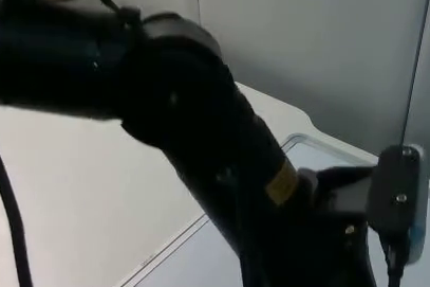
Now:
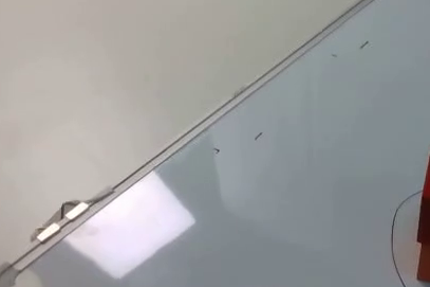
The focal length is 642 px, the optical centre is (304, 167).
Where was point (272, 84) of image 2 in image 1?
[181, 249]
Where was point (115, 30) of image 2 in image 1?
[29, 177]
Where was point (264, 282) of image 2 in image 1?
out of view
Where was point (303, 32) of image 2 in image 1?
hidden
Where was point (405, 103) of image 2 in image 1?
hidden
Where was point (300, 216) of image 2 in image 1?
out of view
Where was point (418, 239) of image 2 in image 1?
out of view
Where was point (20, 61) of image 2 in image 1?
out of view
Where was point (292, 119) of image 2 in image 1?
out of view
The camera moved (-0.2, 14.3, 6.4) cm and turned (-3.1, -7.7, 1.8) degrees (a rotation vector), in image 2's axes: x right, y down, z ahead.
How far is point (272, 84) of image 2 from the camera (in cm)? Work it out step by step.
Same point in image 1: (181, 249)
Lens distortion: small
Without the rotation = (181, 249) rotated by (3.1, 7.7, -1.8) degrees = (271, 215)
Shift in y = 215 - 84 = 131 px
Pixels from centre = 215 - 167 = 48 px
Depth = (focal length * move down - pixels from centre * move ahead) / shift = (642 * 14.3 - 48 * 6.4) / 131 = (9180.6 - 307.2) / 131 = 8873.4 / 131 = 67.7 cm
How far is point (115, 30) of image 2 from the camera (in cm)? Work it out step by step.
Same point in image 1: (29, 177)
Lens distortion: small
Without the rotation = (29, 177) rotated by (3.1, 7.7, -1.8) degrees = (126, 149)
Shift in y = 149 - 30 = 119 px
Pixels from centre = 149 - 167 = -18 px
Depth = (focal length * move down - pixels from centre * move ahead) / shift = (642 * 14.3 - (-18) * 6.4) / 119 = (9180.6 - (-115.2)) / 119 = 9295.8 / 119 = 78.1 cm
